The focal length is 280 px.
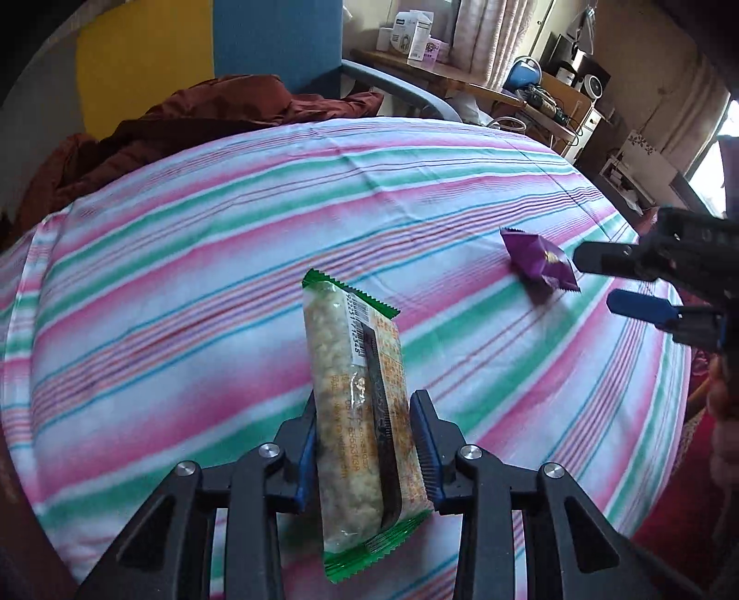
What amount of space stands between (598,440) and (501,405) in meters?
0.090

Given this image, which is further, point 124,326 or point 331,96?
point 331,96

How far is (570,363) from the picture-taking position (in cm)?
16.2

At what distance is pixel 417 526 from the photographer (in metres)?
0.098

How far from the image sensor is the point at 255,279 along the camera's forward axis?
0.498 ft

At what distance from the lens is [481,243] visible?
0.676 feet

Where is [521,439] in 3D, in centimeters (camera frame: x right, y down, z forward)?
(8.4, 6.4, 13.0)

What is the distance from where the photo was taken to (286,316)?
0.474ft

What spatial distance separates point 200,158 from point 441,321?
0.869 ft

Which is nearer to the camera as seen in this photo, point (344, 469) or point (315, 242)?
point (344, 469)

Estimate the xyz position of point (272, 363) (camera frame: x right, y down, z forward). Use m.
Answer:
(-0.046, 0.020, 0.130)

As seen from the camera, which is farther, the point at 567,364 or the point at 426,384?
the point at 567,364

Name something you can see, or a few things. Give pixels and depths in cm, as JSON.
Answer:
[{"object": "green-edged rice cracker packet", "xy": [355, 393], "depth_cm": 9.4}, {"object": "striped tablecloth", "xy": [184, 277], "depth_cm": 14.4}]

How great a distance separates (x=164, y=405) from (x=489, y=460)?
13.8 cm

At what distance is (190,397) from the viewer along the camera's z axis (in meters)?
0.113

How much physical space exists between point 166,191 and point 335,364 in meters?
0.219

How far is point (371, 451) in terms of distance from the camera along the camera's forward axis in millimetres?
88

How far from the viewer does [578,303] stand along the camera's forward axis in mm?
195
